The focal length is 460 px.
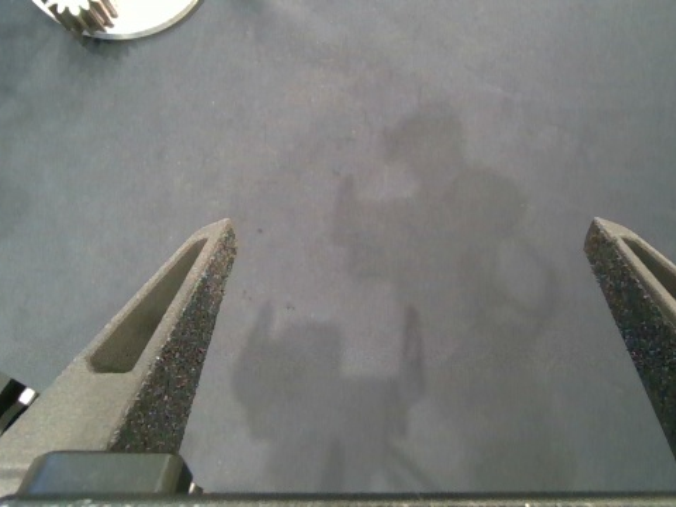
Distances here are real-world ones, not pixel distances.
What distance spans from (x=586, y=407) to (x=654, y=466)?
0.069 metres

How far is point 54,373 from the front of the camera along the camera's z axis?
29.8 cm

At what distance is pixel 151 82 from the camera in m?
0.341

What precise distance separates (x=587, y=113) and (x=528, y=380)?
22.0 centimetres

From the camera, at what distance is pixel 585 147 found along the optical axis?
13.95 inches

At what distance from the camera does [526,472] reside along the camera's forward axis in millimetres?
322

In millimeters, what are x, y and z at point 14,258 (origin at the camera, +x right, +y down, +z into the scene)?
(-217, 3, 321)

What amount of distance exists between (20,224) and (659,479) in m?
0.496

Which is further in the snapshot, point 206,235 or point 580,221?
point 580,221

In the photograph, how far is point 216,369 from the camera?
12.54 inches

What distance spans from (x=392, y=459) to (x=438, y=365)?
0.073m

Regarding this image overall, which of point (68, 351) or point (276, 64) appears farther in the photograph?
point (276, 64)

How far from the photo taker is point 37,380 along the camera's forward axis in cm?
31.2

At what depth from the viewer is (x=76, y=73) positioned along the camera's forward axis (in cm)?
33.9

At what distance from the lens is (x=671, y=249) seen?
0.348 meters

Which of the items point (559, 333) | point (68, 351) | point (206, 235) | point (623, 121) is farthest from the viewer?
point (623, 121)

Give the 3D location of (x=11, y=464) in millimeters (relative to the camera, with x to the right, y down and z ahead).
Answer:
(-45, 29, 66)
